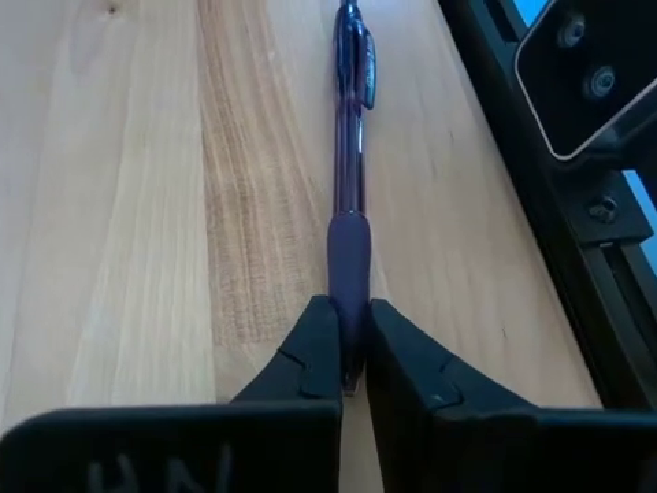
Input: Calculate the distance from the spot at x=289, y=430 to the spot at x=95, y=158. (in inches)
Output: 4.6 inches
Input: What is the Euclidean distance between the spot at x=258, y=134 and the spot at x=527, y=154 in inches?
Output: 3.3 inches
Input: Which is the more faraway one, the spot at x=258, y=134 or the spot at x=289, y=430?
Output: the spot at x=258, y=134
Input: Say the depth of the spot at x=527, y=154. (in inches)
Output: 5.5 inches
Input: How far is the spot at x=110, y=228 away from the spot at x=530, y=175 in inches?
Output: 4.9 inches
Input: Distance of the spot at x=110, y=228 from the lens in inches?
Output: 4.6 inches
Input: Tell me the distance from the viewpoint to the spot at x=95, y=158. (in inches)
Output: 4.9 inches
